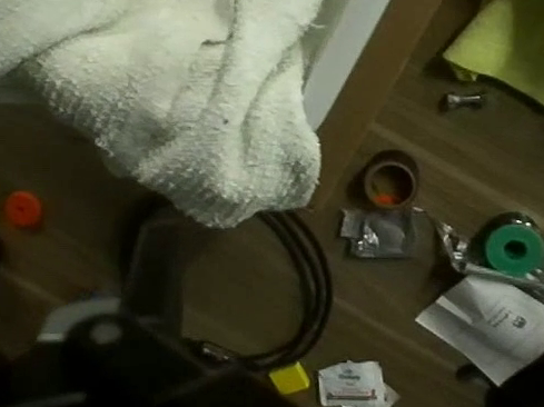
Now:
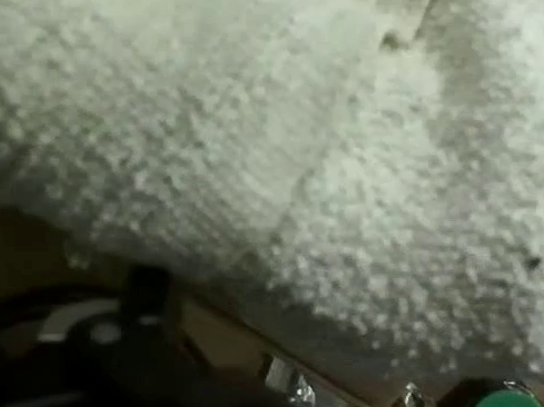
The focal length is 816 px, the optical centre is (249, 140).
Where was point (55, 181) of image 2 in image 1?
[92, 109]
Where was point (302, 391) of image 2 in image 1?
[368, 236]
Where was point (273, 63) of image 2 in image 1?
[159, 59]
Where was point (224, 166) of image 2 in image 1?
[145, 98]
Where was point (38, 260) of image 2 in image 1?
hidden
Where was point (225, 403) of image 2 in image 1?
on the gripper
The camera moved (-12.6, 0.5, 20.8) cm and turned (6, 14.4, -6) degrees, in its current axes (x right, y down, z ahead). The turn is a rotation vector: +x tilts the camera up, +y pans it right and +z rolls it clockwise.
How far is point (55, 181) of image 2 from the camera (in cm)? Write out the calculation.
In image 1: (92, 109)
Lens distortion: small
Corrected for the turn = (92, 109) rotated by (-6, -14.4, 6) degrees = (-137, 167)
Disparity in x = -137 - 55 = -192 px
Pixels from centre = -137 - 249 = -386 px
Depth = (focal length · move right - pixels from centre · move ahead) / disparity = (816 · (-12.6) - (-386) · 20.8) / (-192) = (-10281.6 - (-8028.8)) / (-192) = -2252.8 / (-192) = 11.7 cm
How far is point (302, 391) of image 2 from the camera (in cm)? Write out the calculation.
In image 1: (368, 236)
Lens distortion: small
Corrected for the turn = (368, 236) rotated by (-6, -14.4, 6) degrees = (147, 325)
Disparity in x = 147 - 302 = -155 px
Pixels from centre = 147 - 249 = -102 px
Depth = (focal length · move right - pixels from centre · move ahead) / disparity = (816 · (-12.6) - (-102) · 20.8) / (-155) = (-10281.6 - (-2121.6)) / (-155) = -8160 / (-155) = 52.6 cm
